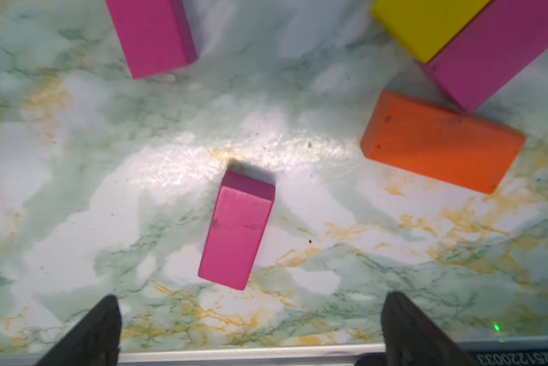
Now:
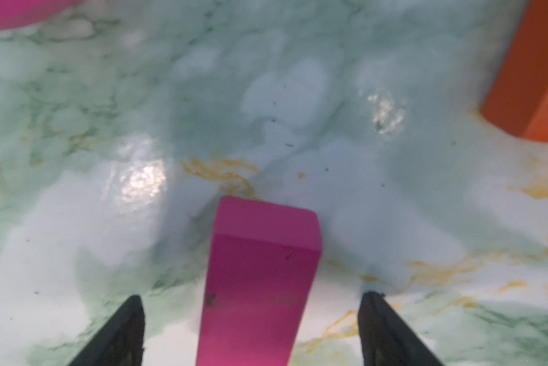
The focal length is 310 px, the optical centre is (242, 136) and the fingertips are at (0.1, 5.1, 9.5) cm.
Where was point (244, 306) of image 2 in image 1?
[230, 230]
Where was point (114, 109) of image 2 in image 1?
[178, 117]
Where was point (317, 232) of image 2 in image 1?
[273, 195]
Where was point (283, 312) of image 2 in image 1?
[251, 237]
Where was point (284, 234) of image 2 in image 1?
[256, 194]
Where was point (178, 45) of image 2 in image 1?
[215, 92]
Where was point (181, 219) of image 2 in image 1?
[203, 180]
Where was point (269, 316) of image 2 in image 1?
[243, 238]
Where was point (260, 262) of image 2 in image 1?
[241, 205]
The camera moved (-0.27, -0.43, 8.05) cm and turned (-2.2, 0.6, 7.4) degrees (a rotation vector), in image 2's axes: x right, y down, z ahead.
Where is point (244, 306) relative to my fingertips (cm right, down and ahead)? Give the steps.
Same point in image 1: (230, 230)
Lens distortion: small
Corrected for the turn = (230, 230) rotated by (2.2, -0.6, -7.4) degrees = (238, 218)
Parallax in y = 218 - 306 = -88 px
Pixels from centre = 218 - 136 = 82 px
Depth = (focal length * move down - pixels from centre * move ahead) / parallax = (310 * (-0.43) - 82 * 8.05) / (-88) = (-133.3 - 660.1) / (-88) = -793.4 / (-88) = 9.0 cm
Right of the camera ≈ 0.0 cm
Down from the camera ≈ 4.6 cm
From the fingertips = (right, down, depth) - fingertips = (0.0, 4.6, 9.0) - (0.1, 5.1, 9.5) = (-0.1, -0.5, -0.5) cm
If I closed now, would that point be between the fingertips? yes
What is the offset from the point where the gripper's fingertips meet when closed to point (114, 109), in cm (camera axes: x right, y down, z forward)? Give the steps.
Same point in image 1: (178, 117)
Lens distortion: small
Corrected for the turn = (178, 117) rotated by (2.2, -0.6, -7.4) degrees = (172, 114)
Parallax in x = 172 - 114 = 58 px
Pixels from centre = 172 - 242 = -70 px
Depth = (focal length * move right - pixels from centre * move ahead) / parallax = (310 * (-0.27) - (-70) * 8.05) / 58 = (-83.7 - (-563.5)) / 58 = 479.8 / 58 = 8.3 cm
Right of the camera = (x - centre x) * depth / focal length = (114 - 242) * 8.3 / 310 = -3.4 cm
Down from the camera = (y - centre y) * depth / focal length = (109 - 136) * 8.3 / 310 = -0.7 cm
From the fingertips = (right, down, depth) - fingertips = (-3.4, -0.7, 8.3) - (0.1, 5.1, 9.5) = (-3.5, -5.8, -1.2) cm
If I closed now, would that point be between the fingertips? no
